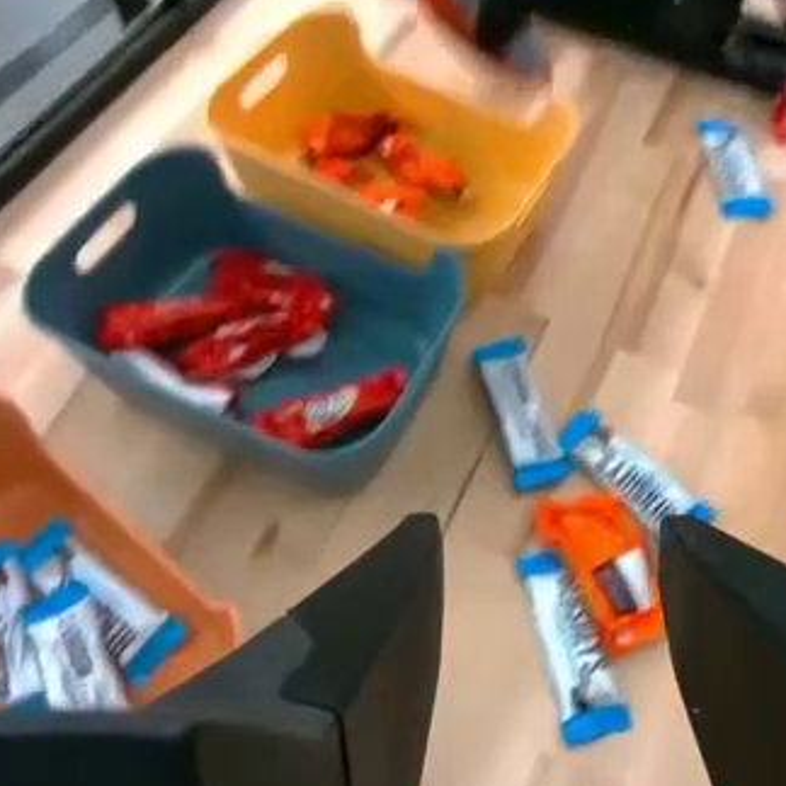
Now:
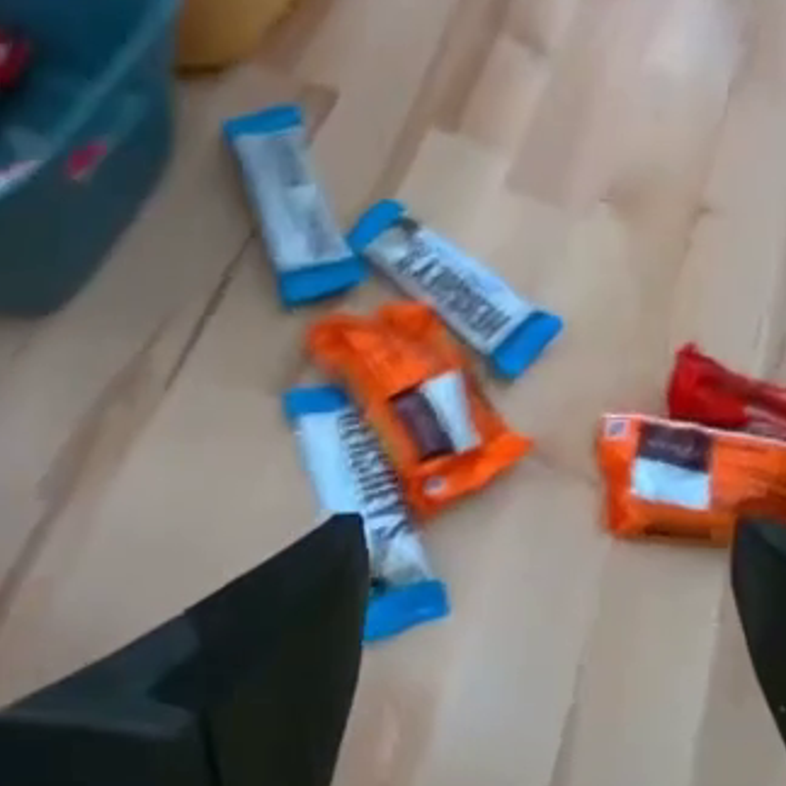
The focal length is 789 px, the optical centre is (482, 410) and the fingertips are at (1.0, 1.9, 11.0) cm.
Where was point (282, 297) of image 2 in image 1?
[514, 485]
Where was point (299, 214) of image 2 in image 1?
[526, 424]
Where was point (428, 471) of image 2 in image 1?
[620, 625]
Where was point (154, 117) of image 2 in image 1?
[438, 361]
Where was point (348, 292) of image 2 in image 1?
[560, 483]
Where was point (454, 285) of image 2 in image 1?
[636, 482]
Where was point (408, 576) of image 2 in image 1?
[604, 699]
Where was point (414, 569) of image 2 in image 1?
[608, 694]
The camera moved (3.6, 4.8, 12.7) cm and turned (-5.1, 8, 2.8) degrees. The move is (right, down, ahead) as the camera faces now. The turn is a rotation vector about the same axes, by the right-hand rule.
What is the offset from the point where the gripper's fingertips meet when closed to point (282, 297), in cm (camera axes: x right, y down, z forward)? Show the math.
In image 1: (514, 485)
Lens distortion: small
Corrected for the turn = (514, 485) rotated by (5.1, -8, -2.8) degrees = (406, 416)
Disparity in x = 406 - 282 = 124 px
Pixels from centre = 406 - 482 = -76 px
Depth = (focal length * move right - pixels from centre * move ahead) / disparity = (789 * 3.6 - (-76) * 12.7) / 124 = (2840.4 - (-965.2)) / 124 = 3805.6 / 124 = 30.7 cm
Right of the camera = (x - centre x) * depth / focal length = (282 - 482) * 30.7 / 789 = -7.8 cm
Down from the camera = (y - centre y) * depth / focal length = (297 - 410) * 30.7 / 789 = -4.4 cm
From the fingertips = (right, down, depth) - fingertips = (-7.8, -4.4, 30.7) - (1.0, 1.9, 11.0) = (-8.8, -6.3, 19.7) cm
Would the fingertips close on that exact spot? no
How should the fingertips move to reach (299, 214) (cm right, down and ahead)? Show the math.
In image 1: (526, 424)
Lens distortion: small
Corrected for the turn = (526, 424) rotated by (5.1, -8, -2.8) degrees = (414, 354)
Disparity in y = 354 - 214 = 140 px
Pixels from centre = 354 - 410 = -56 px
Depth = (focal length * move down - pixels from centre * move ahead) / disparity = (789 * 4.8 - (-56) * 12.7) / 140 = (3787.2 - (-711.2)) / 140 = 4498.4 / 140 = 32.1 cm
Right of the camera = (x - centre x) * depth / focal length = (299 - 482) * 32.1 / 789 = -7.4 cm
Down from the camera = (y - centre y) * depth / focal length = (214 - 410) * 32.1 / 789 = -8.0 cm
From the fingertips = (right, down, depth) - fingertips = (-7.4, -8.0, 32.1) - (1.0, 1.9, 11.0) = (-8.4, -9.9, 21.1) cm
Would the fingertips close on that exact spot? no
